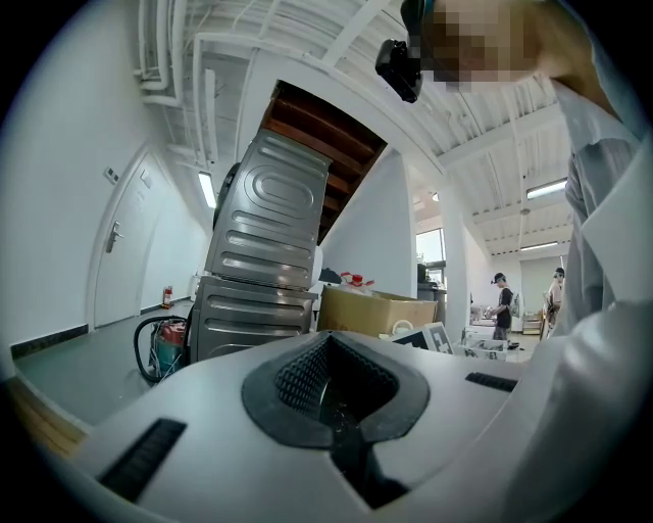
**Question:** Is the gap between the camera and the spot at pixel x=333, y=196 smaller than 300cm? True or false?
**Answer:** true

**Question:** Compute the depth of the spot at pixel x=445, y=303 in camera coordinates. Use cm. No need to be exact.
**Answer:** approximately 158cm

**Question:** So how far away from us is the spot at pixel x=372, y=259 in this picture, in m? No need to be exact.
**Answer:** approximately 1.52m

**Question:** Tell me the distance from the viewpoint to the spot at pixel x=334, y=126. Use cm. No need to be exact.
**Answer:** approximately 126cm

